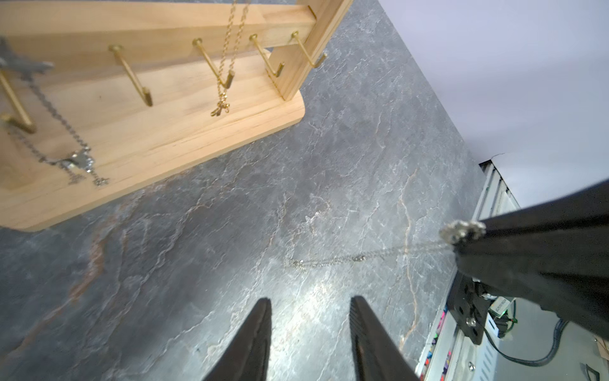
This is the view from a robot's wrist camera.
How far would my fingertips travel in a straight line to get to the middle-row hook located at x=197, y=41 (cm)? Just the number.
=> 14.9
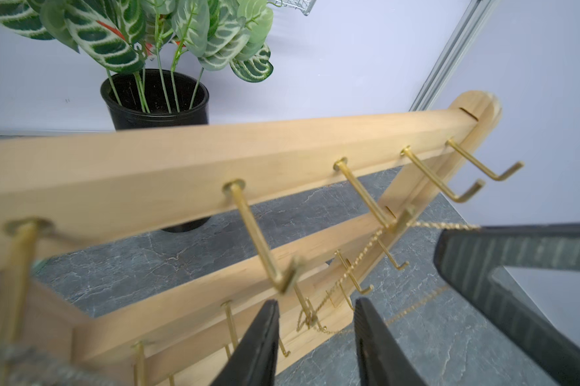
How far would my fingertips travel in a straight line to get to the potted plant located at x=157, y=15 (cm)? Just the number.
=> 26.8
